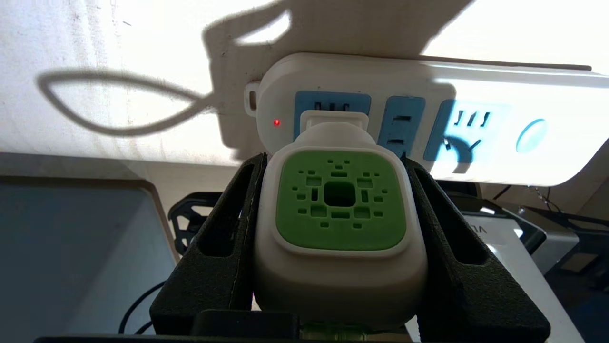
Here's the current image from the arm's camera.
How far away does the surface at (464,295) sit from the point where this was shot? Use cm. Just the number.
6.6
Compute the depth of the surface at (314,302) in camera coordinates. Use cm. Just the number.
7.4
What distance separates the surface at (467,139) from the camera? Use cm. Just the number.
16.7
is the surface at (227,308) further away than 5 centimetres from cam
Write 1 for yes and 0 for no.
1
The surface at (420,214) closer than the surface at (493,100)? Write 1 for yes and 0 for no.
1
